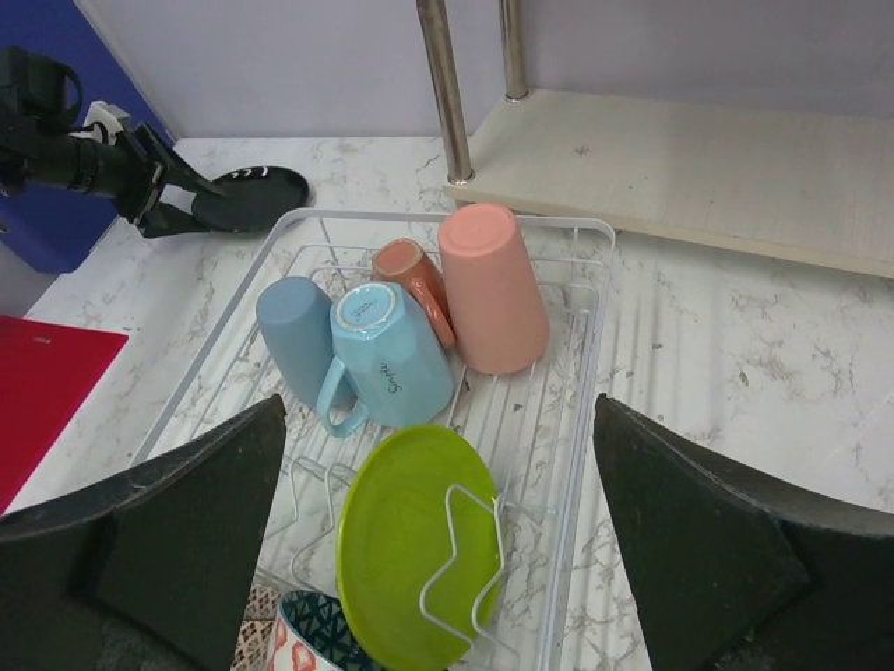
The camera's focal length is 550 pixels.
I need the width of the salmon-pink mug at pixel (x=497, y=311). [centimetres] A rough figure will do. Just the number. 7
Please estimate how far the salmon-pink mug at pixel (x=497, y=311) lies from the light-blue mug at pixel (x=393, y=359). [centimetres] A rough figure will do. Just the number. 9
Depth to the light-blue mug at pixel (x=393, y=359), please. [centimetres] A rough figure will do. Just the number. 40
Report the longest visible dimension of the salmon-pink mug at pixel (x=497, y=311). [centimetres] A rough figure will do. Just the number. 14
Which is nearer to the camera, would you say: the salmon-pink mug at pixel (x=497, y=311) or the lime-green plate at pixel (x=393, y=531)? lime-green plate
